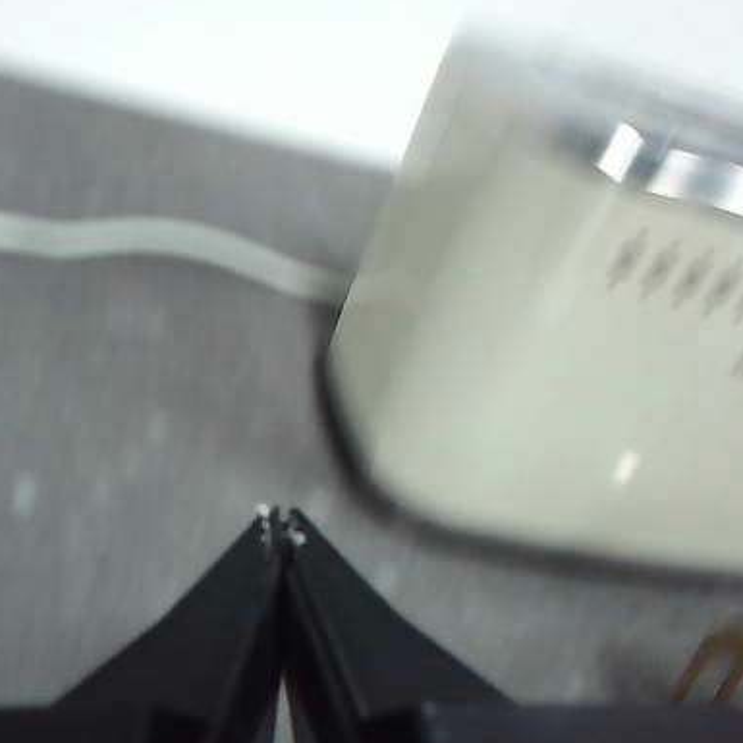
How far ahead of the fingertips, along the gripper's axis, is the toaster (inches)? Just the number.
7.5
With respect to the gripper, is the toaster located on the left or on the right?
right
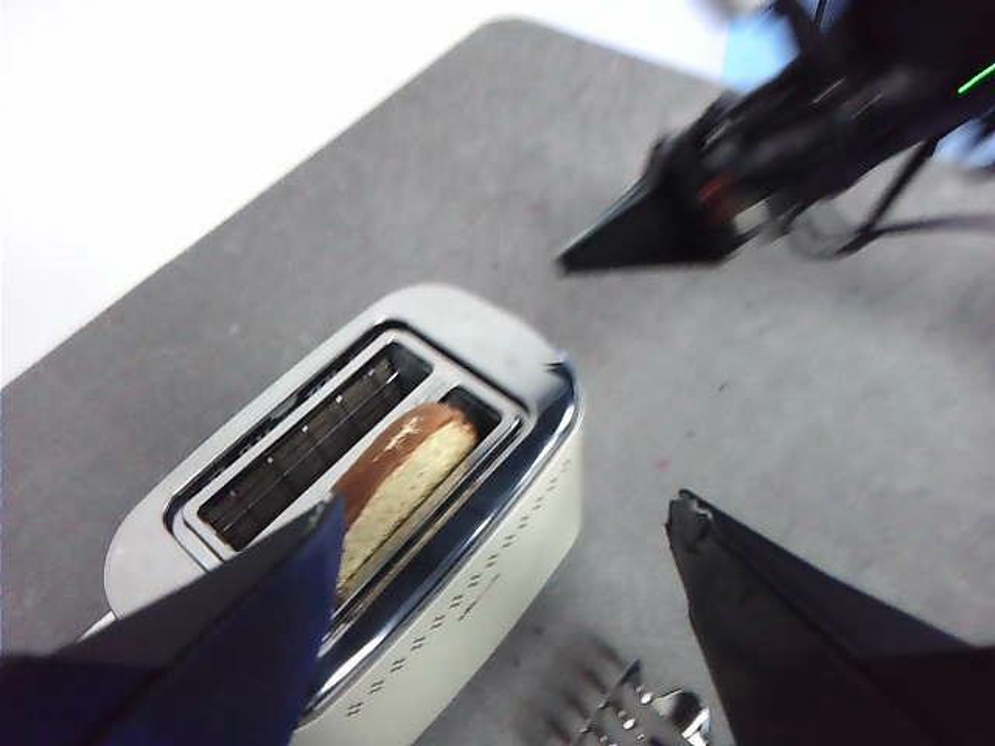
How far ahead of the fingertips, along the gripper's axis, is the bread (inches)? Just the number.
7.3
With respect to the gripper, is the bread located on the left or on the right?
left
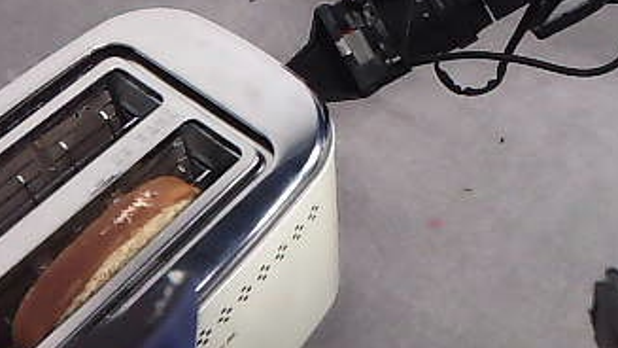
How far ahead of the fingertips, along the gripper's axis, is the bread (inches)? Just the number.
9.3
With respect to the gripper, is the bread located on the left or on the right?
left
